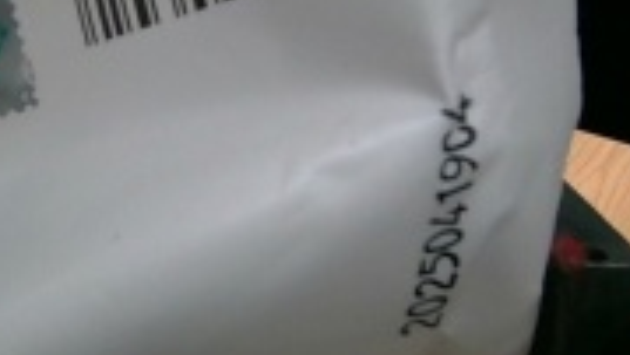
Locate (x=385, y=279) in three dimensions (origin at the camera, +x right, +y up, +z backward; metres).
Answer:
(0.006, -0.009, -0.067)

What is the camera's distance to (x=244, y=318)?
0.07 meters

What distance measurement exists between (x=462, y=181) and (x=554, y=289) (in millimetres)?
17

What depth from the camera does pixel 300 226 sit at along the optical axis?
64 millimetres

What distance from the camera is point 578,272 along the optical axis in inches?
2.94

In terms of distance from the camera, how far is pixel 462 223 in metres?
0.07

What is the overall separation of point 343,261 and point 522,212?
0.02 m

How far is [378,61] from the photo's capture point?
2.61 inches

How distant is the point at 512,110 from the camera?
6.6cm

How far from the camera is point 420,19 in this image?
6.5 cm

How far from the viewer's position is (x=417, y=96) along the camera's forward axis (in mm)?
65

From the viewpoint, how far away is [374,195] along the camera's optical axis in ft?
0.21

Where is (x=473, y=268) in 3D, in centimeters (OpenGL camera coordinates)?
(1.4, -0.8, -6.9)

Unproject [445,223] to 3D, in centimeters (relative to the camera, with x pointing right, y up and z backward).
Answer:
(1.1, -0.4, -6.7)
